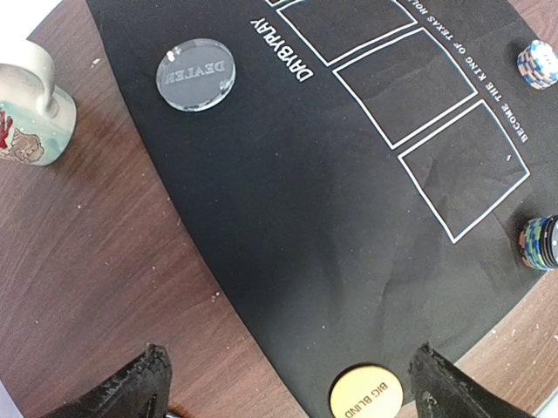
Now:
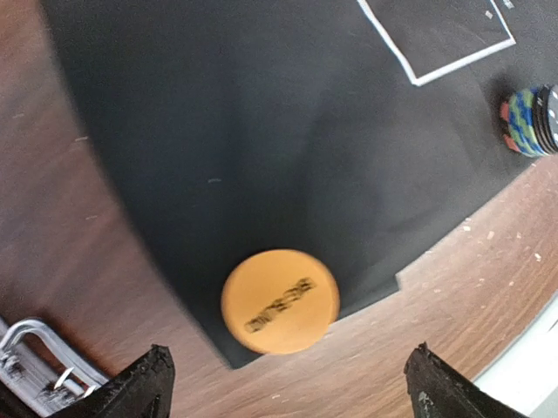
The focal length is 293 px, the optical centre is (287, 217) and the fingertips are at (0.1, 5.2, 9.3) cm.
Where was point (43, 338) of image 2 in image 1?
out of view
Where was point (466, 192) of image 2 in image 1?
[491, 310]
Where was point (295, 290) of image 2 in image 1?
[376, 390]
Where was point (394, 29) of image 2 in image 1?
[438, 199]
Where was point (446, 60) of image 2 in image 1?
[476, 214]
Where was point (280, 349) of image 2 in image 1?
out of view
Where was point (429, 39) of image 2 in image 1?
[463, 200]
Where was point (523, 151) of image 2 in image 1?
[536, 268]
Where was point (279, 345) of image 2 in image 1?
out of view
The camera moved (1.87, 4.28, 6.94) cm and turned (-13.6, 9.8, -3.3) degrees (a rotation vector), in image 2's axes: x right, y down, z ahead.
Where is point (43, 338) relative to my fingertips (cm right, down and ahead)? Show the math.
Match in image 1: out of view, so can't triangulate
Depth by eye ≈ 12.2 cm
Right of the camera ≈ -14.5 cm
Down from the camera ≈ 7.2 cm
Offset = (right, down, depth) − fingertips = (-14.5, 7.2, 12.2) − (0.1, 5.2, 9.3) = (-14.6, 2.0, 2.9) cm
Between the fingers? no
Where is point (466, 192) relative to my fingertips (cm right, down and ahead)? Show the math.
Match in image 1: (491, 310)
Lens distortion: too large to triangulate
Depth by eye ≈ 13.4 cm
Right of the camera ≈ 9.4 cm
Down from the camera ≈ -1.3 cm
Offset = (right, down, depth) − fingertips = (9.4, -1.3, 13.4) − (0.1, 5.2, 9.3) = (9.3, -6.5, 4.1) cm
Between the fingers? no
